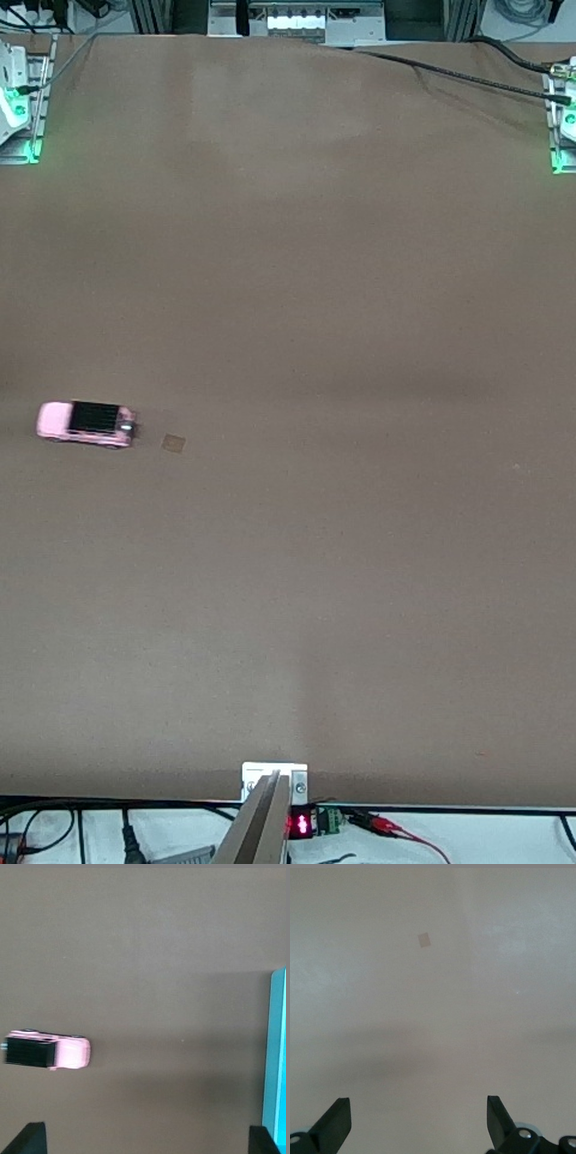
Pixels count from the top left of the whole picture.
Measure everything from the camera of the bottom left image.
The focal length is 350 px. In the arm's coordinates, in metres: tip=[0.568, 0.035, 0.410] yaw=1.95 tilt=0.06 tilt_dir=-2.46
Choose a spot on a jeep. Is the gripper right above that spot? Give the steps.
Jeep: pixel (51, 1052)
Going straight down, the gripper lands at: (169, 1029)
Gap right in the image ~ -0.172 m
Gap up in the image ~ -0.024 m
Image right, in the arm's axes = (cos(yaw), sin(yaw)) = (cos(1.95), sin(1.95)) = (-0.370, 0.929)
Image up, in the arm's axes = (-sin(yaw), cos(yaw)) = (-0.929, -0.370)
Move = gap right * image right + gap up * image up = -0.172 * (-0.370, 0.929) + (-0.024) * (-0.929, -0.370) = (0.086, -0.151) m
Target = tip + move = (0.568, 0.035) + (0.086, -0.151) = (0.654, -0.116) m
Distance to move = sqrt(0.086**2 + (-0.151)**2) = 0.174 m
Lined up (within 0.02 m)? 0.174 >= 0.02, so no
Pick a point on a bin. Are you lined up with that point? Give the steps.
Bin: pixel (274, 1061)
Going straight down, the gripper lands at: (169, 1029)
Gap right in the image ~ 0.157 m
Gap up in the image ~ -0.040 m
Image right, in the arm's axes = (cos(yaw), sin(yaw)) = (cos(1.95), sin(1.95)) = (-0.370, 0.929)
Image up, in the arm's axes = (-sin(yaw), cos(yaw)) = (-0.929, -0.370)
Move = gap right * image right + gap up * image up = 0.157 * (-0.370, 0.929) + (-0.040) * (-0.929, -0.370) = (-0.021, 0.161) m
Target = tip + move = (0.568, 0.035) + (-0.021, 0.161) = (0.547, 0.196) m
Distance to move = sqrt((-0.021)**2 + 0.161**2) = 0.162 m
Lined up (within 0.02 m)? 0.162 >= 0.02, so no
